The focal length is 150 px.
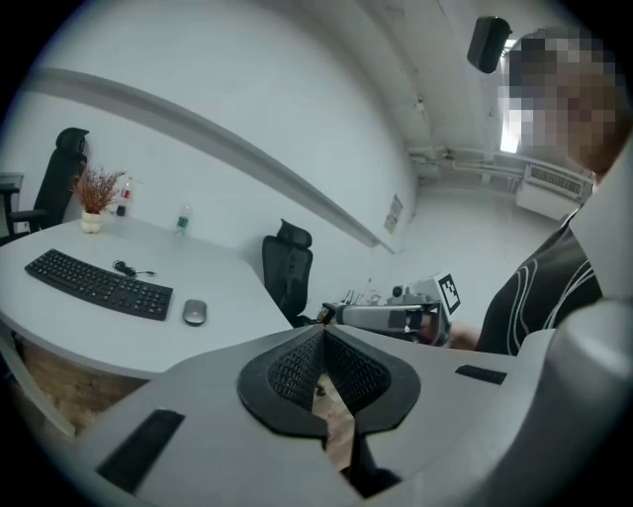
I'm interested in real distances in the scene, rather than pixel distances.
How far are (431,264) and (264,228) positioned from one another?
2480 mm

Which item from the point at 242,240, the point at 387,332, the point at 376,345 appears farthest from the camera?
the point at 242,240

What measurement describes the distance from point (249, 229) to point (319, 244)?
755mm

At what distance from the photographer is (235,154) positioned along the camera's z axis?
34.55 inches

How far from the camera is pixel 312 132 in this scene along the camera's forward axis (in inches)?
39.55

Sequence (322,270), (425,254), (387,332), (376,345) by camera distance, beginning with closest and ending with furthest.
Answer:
(376,345) → (387,332) → (322,270) → (425,254)

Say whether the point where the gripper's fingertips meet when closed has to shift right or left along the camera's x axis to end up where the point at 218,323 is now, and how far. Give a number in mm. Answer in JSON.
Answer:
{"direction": "left", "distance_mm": 281}

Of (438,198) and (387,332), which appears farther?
(438,198)

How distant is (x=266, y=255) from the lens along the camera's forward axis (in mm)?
929

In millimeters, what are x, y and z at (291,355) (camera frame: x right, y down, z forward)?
(-16, 57, 72)

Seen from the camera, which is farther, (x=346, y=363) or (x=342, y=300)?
(x=342, y=300)

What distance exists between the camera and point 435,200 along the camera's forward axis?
228.1 centimetres

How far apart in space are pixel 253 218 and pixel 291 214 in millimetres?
337

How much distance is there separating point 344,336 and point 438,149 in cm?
269.8

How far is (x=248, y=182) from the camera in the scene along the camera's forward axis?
1003mm

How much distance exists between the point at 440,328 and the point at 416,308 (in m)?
0.044

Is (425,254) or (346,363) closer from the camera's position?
(346,363)

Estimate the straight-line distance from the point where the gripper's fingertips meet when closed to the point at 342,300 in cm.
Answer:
225.8

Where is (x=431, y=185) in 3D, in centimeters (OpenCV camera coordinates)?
(215.9, -129.5, 235.4)

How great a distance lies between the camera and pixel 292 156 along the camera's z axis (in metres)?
0.987

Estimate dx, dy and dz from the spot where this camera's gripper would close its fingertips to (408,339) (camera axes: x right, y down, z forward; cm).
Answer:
(10.9, 6.1, 5.4)

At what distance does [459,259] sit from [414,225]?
39.67 inches

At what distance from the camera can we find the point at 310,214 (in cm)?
142.6

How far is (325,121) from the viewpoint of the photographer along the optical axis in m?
1.033

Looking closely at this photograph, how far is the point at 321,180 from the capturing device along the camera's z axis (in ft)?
3.954

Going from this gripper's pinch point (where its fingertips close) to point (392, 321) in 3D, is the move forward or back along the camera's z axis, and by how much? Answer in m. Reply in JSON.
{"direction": "forward", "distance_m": 0.048}

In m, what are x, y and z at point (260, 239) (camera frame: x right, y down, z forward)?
(-0.493, -0.113, 1.195)
